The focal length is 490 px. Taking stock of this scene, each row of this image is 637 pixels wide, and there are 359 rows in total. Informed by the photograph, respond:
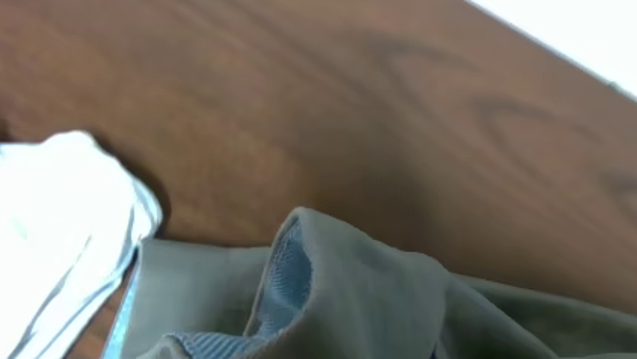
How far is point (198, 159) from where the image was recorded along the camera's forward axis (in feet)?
0.894

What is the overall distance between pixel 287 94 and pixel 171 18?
0.277 ft

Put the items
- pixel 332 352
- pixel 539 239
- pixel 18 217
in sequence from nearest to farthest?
pixel 332 352, pixel 18 217, pixel 539 239

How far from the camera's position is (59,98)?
0.889 feet

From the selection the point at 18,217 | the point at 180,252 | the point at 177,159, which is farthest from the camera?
the point at 177,159

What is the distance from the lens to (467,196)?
30.2 centimetres

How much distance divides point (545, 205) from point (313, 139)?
16.0 cm

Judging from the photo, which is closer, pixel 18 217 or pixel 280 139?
pixel 18 217

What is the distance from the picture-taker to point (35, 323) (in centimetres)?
20.4

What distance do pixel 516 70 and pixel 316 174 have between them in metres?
0.193

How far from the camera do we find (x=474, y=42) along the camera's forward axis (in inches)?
14.55

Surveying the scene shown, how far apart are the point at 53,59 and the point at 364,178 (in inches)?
7.16

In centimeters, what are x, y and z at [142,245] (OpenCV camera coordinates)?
(-8.1, 3.1, 23.6)

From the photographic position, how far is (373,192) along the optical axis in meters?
0.288

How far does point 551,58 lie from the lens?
0.384 m

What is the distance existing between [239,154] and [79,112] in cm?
8.4

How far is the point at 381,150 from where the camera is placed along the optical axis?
30.3 cm

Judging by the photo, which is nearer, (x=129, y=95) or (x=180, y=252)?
(x=180, y=252)

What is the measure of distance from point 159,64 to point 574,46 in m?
0.312

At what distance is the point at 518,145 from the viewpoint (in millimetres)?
332

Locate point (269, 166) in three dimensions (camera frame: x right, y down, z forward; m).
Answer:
(-0.027, -0.007, 0.280)

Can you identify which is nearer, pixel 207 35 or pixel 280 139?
pixel 280 139

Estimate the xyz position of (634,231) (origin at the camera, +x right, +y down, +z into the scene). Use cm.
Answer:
(22.2, 3.6, 32.1)
